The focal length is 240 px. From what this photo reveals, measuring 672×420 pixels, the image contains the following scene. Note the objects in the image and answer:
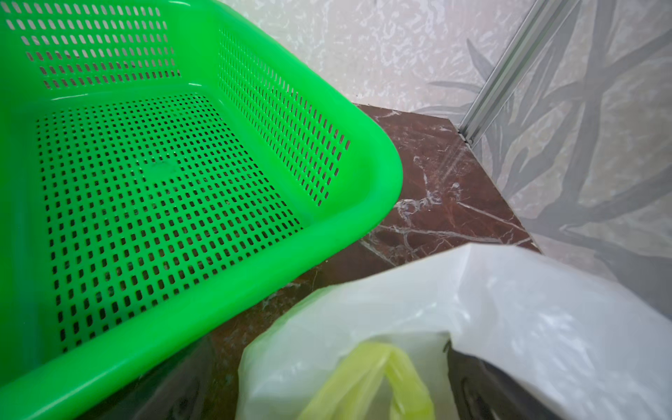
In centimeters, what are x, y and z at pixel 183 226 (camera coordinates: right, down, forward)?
(-12.1, 1.2, 19.7)

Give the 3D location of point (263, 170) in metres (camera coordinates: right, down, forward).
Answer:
(-0.071, -0.041, 0.256)

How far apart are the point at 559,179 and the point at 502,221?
0.391 feet

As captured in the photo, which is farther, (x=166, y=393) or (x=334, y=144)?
(x=334, y=144)

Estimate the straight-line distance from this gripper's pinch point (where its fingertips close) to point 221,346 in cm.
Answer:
9.6

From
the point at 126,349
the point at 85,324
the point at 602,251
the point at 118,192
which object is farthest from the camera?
the point at 602,251

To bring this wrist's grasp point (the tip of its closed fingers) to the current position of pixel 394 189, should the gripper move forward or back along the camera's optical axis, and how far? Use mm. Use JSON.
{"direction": "forward", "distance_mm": 36}

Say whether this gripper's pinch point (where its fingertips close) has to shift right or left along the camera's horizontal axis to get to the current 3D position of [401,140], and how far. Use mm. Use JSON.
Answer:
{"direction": "right", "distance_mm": 111}

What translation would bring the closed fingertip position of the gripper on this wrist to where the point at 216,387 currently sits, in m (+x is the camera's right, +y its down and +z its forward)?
(-0.067, 0.046, 0.044)

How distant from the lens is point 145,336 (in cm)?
6.6

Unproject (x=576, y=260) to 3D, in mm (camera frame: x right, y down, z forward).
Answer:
(310, 57, 293)

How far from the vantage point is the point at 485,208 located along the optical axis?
295mm

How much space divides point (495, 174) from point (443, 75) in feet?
0.61

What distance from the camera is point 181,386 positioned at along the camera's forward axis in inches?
2.97

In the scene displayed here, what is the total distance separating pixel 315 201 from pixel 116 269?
0.515ft

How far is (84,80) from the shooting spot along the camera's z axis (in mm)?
261

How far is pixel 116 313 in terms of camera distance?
5.93 inches

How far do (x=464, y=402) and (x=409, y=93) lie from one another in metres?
0.45

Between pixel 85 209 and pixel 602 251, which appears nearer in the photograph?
pixel 85 209

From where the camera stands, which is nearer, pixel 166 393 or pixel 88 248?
pixel 166 393

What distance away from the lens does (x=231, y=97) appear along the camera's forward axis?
0.30m

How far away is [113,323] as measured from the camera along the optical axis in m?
0.15

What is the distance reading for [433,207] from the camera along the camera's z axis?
10.92 inches

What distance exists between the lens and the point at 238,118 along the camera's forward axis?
297 mm

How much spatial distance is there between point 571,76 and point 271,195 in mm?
423

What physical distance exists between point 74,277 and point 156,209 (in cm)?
6.6

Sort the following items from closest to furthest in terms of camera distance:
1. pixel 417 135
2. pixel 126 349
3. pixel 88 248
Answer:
1. pixel 126 349
2. pixel 88 248
3. pixel 417 135
